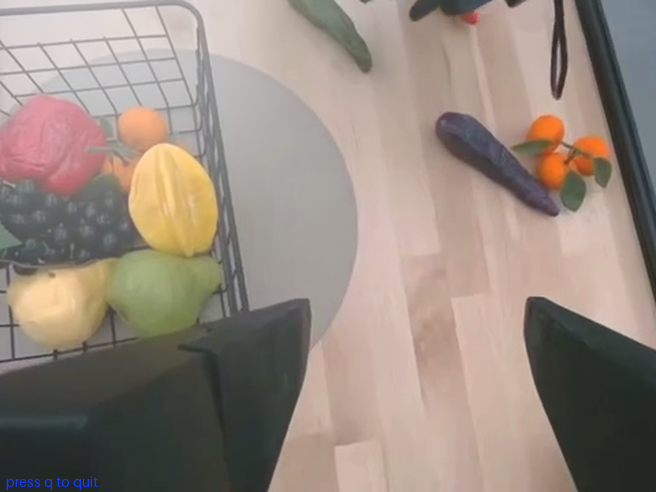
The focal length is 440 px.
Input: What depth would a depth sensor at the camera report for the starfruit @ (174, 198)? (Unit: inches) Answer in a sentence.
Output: That's 15.2 in.
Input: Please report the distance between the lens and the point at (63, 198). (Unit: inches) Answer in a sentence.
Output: I'd estimate 15.7 in.
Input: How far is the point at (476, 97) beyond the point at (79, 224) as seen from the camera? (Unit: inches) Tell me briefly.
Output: 4.5 in farther.
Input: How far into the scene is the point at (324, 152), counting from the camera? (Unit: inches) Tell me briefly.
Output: Maybe 18.9 in.
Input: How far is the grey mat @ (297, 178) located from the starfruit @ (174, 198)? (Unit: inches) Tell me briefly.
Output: Looks like 5.3 in.
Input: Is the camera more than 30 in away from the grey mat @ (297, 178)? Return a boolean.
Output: false
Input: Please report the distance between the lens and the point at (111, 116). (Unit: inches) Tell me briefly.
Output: About 18.6 in from the camera.
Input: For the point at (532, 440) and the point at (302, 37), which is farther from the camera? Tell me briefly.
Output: Farther: the point at (302, 37)
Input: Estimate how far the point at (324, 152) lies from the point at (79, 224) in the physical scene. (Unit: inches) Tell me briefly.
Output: Around 9.5 in, point to point.
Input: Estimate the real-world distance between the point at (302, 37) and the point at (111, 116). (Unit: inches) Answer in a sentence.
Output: It comes to 8.8 in.
